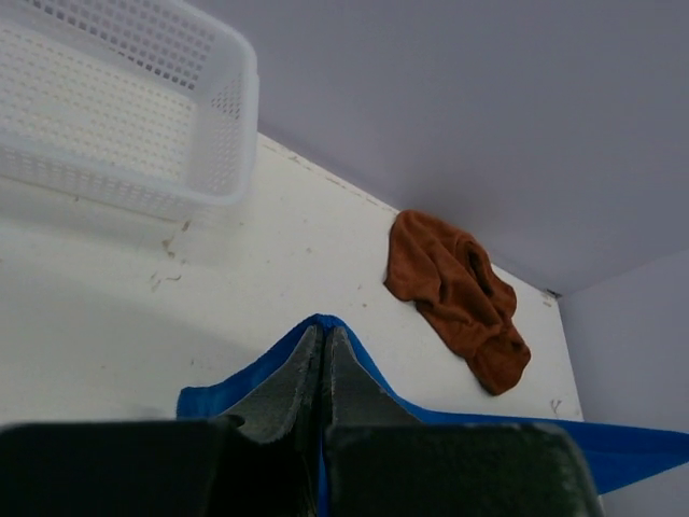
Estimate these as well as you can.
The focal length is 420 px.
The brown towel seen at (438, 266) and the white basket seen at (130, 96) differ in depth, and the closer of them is the white basket.
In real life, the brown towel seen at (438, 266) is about 32.6 centimeters long.
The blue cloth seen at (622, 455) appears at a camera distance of 37.9 centimeters.
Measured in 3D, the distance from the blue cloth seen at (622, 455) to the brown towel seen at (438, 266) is 36.8 centimeters.
